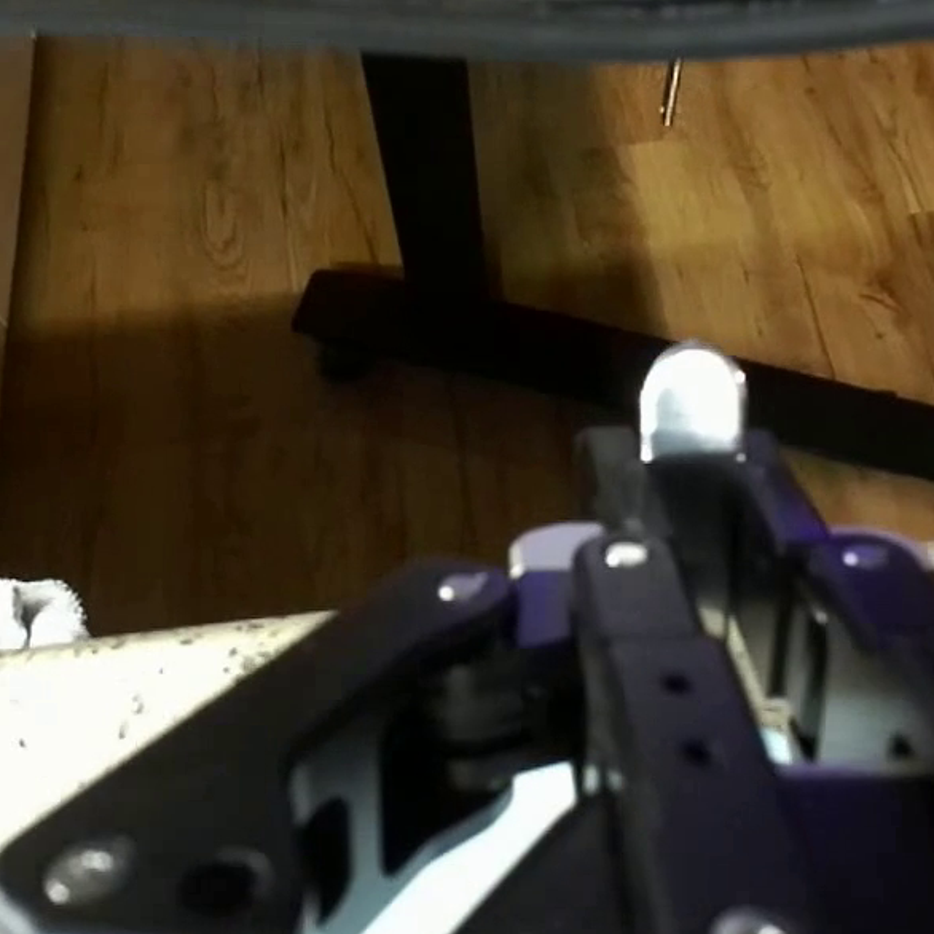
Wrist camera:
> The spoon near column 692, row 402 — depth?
6.4 inches.
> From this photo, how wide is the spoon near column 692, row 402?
Something like 0.6 inches.
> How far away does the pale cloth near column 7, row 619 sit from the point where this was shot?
13.6 inches from the camera.
